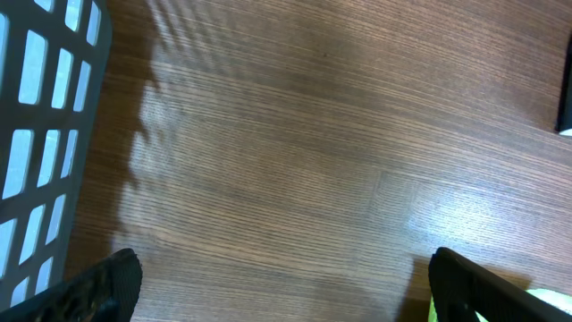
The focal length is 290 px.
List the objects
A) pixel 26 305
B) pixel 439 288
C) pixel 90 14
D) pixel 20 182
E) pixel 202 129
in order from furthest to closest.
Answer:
pixel 202 129
pixel 90 14
pixel 20 182
pixel 439 288
pixel 26 305

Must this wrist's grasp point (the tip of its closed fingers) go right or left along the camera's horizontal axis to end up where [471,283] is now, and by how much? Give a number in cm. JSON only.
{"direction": "right", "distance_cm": 4.8}

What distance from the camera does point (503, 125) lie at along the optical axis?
0.259 metres

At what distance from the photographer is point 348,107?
9.22 inches

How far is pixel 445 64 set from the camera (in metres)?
0.245

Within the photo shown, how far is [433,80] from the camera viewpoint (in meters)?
0.244

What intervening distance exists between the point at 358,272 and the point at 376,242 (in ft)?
0.097

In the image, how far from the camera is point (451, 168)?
9.99 inches

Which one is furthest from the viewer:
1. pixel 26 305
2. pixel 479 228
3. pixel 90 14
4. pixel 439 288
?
pixel 479 228

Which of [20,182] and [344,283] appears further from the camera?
[344,283]

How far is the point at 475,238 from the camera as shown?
26.3 centimetres

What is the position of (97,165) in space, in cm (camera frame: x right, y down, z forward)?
(-13.7, 0.3, 20.8)

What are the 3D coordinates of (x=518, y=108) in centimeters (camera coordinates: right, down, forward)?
(21.0, -4.8, 26.0)

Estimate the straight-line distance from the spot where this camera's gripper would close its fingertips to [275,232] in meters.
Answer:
0.139

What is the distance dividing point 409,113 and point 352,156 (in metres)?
0.061

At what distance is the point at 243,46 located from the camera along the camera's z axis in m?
0.218

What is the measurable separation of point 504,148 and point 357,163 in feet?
0.466

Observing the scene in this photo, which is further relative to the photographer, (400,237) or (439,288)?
(400,237)

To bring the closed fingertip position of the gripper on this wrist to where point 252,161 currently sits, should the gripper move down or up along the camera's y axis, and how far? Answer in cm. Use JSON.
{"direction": "up", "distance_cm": 3.4}

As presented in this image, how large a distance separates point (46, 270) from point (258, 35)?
0.210 metres

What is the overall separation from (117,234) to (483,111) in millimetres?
317

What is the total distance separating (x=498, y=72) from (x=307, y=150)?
7.32 inches

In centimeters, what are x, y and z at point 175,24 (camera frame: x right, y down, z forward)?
(-8.1, -10.0, 20.9)

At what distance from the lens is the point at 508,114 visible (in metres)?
0.259

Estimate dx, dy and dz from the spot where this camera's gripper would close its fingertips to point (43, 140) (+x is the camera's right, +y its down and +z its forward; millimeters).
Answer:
(-121, -44, 48)

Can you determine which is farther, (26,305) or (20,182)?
(20,182)

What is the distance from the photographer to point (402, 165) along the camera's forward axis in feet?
0.807
